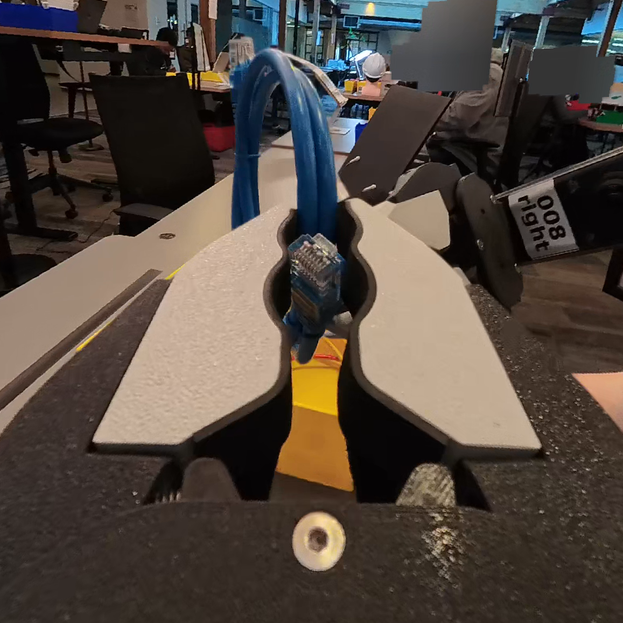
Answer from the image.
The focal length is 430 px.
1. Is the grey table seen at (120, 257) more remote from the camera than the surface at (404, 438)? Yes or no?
Yes.
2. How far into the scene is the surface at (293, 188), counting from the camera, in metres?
It's 1.404 metres away.
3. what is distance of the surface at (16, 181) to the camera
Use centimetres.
About 235.1 centimetres.
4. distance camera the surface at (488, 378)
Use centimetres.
I'd say 7.6 centimetres.
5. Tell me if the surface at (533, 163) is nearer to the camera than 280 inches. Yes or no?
Yes.
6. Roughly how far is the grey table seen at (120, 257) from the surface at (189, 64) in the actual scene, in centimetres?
It's about 382.5 centimetres.
